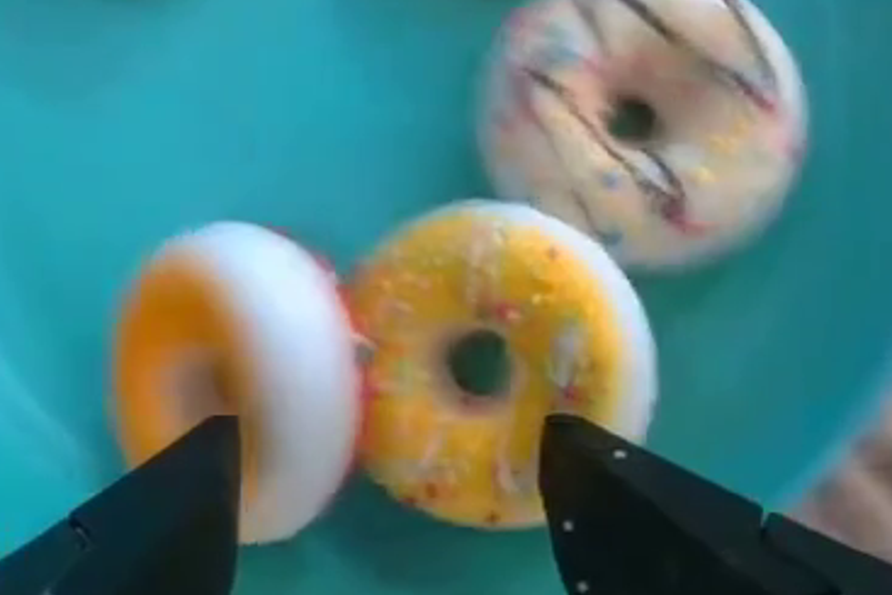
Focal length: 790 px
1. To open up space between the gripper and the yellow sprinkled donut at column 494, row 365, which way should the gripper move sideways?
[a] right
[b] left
b
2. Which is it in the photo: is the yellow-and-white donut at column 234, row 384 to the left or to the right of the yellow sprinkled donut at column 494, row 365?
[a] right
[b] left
b
